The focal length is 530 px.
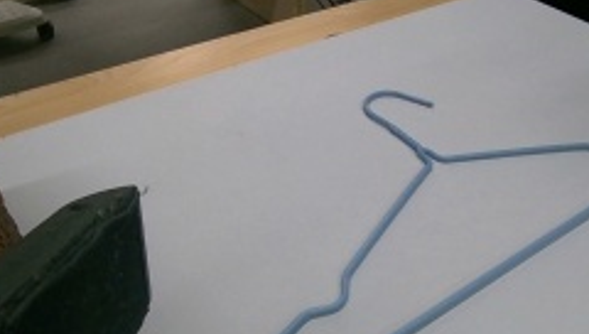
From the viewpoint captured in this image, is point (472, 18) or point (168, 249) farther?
point (472, 18)

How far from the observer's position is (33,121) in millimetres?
463

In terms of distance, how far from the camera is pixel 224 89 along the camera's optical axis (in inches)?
18.62

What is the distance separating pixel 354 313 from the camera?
296 mm

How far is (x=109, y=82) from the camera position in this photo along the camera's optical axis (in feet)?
1.697

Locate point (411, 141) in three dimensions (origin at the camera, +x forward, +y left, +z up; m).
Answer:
(0.417, -0.093, 0.020)

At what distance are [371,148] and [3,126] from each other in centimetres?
30.5

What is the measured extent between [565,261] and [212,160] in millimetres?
251

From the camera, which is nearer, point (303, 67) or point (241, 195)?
point (241, 195)

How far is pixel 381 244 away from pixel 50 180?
0.763ft

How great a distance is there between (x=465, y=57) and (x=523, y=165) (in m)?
0.169

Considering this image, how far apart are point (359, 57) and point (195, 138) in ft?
0.635

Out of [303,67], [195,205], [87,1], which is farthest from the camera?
[87,1]

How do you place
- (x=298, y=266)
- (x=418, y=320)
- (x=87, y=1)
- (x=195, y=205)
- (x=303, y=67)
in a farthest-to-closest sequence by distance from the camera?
(x=87, y=1) → (x=303, y=67) → (x=195, y=205) → (x=298, y=266) → (x=418, y=320)

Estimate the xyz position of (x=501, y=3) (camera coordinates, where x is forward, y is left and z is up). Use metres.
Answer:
(0.633, -0.252, 0.198)

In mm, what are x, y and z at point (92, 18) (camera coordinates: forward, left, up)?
(1896, 695, 513)

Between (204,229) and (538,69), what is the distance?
1.198 ft

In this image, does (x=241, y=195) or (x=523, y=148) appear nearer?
(x=241, y=195)

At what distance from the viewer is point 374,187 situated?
377 millimetres

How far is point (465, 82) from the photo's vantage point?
19.25 inches

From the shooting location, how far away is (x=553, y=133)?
42.9cm

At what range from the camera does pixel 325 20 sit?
62.6cm

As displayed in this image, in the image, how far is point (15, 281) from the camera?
66 mm
